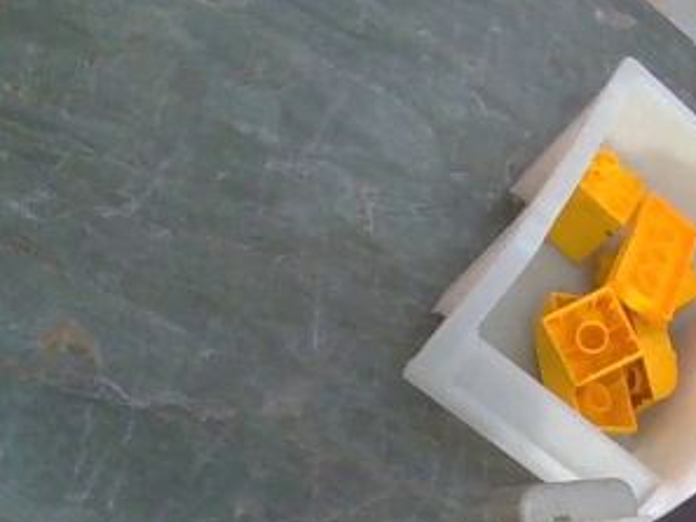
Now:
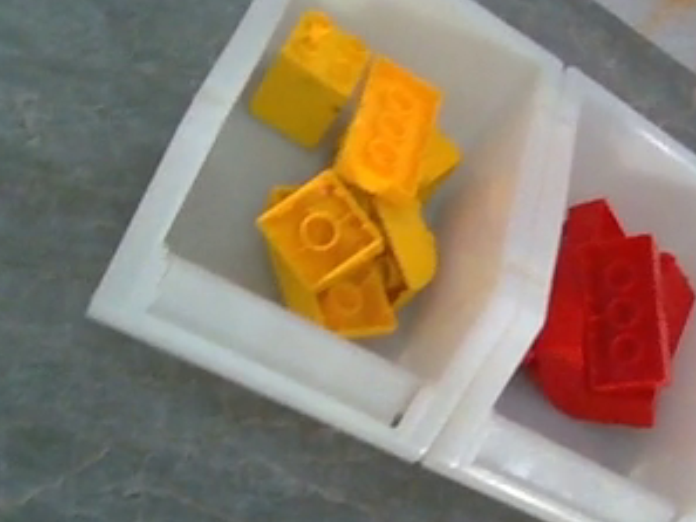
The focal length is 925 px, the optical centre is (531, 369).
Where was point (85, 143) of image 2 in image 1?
[406, 234]
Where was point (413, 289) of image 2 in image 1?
[655, 398]
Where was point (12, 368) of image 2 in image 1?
[333, 409]
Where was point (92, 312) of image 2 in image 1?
[406, 375]
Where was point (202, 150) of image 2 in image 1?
[526, 258]
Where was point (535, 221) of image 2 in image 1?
out of view
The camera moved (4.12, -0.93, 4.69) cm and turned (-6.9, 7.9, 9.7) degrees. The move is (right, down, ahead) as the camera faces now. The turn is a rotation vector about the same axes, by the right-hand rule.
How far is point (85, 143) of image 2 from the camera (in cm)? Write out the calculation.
In image 1: (406, 234)
Lens distortion: small
With the camera's turn undone = (406, 234) rotated by (6.9, -7.9, -9.7) degrees = (236, 148)
Disparity in x = 236 - 85 = 151 px
Pixels from centre = 236 - 531 = -295 px
Depth = (focal length * move right - pixels from centre * move ahead) / disparity = (925 * 4.12 - (-295) * 4.69) / 151 = (3811 - (-1383.55)) / 151 = 5194.55 / 151 = 34.4 cm
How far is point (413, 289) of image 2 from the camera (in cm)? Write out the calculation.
In image 1: (655, 398)
Lens distortion: small
With the camera's turn undone = (655, 398) rotated by (6.9, -7.9, -9.7) degrees = (521, 276)
Disparity in x = 521 - 413 = 108 px
Pixels from centre = 521 - 531 = -10 px
Depth = (focal length * move right - pixels from centre * move ahead) / disparity = (925 * 4.12 - (-10) * 4.69) / 108 = (3811 - (-46.9)) / 108 = 3857.9 / 108 = 35.7 cm
